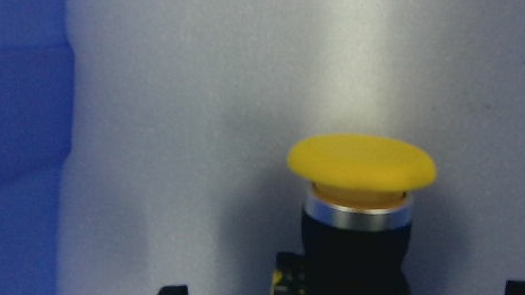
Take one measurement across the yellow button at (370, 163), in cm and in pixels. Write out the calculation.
True size ≈ 4.4 cm
Opposite edges: (289, 155), (435, 170)
Size in pixels = √((435 − 289)² + (170 − 155)²) = 147 px
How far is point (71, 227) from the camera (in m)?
0.16
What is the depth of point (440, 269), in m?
0.17
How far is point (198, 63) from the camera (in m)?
0.16
